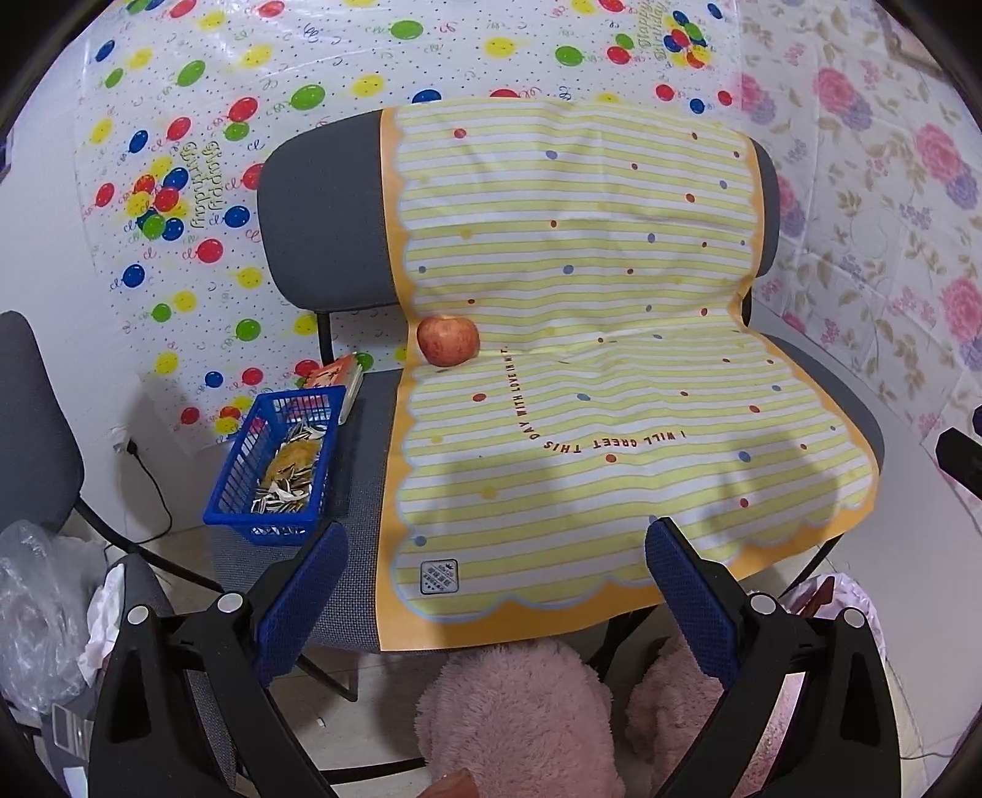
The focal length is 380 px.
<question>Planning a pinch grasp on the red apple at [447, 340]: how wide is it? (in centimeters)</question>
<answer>8.4 centimeters</answer>
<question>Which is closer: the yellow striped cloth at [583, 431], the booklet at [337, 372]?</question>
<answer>the yellow striped cloth</answer>
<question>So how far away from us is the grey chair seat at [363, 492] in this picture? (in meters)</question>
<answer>0.337 meters</answer>
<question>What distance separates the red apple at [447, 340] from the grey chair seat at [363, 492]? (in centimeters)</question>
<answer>22.5 centimeters</answer>
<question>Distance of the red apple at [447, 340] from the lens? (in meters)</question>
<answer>0.472 meters</answer>
